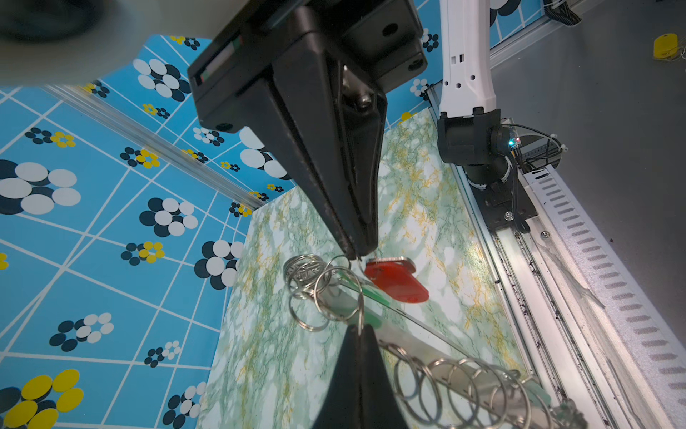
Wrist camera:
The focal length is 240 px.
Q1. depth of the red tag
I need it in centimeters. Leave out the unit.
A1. 11.9

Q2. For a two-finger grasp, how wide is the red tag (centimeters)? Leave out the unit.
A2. 2.0

